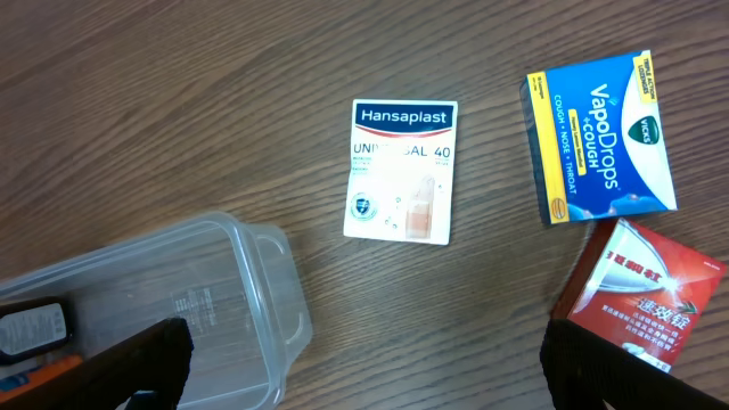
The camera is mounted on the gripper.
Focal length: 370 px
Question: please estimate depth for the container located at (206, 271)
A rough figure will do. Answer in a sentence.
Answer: The z-distance from the camera to the container located at (206, 271) is 14 inches.

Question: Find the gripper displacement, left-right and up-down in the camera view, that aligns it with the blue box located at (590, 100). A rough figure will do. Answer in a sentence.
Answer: In the plane perpendicular to the gripper's axis, the tool must move to align with the blue box by 6 inches to the right and 1 inch up.

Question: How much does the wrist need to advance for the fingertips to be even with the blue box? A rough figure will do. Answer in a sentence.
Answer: Looking down the gripper's axis, the fingertips are behind the blue box by 8 inches.

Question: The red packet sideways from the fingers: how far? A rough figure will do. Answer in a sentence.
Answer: To be in line with the red packet, the fingertips should slide 8 inches to the right.

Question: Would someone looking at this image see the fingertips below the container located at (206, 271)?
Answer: Yes.

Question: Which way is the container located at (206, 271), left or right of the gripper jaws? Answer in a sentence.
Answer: The lateral correction needed for the container located at (206, 271) is to the left.

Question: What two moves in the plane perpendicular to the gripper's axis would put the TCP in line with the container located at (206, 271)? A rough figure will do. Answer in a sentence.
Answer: Aligning the claw with the container located at (206, 271) in the gripper's own frame takes 6 inches to the left and 5 inches down.

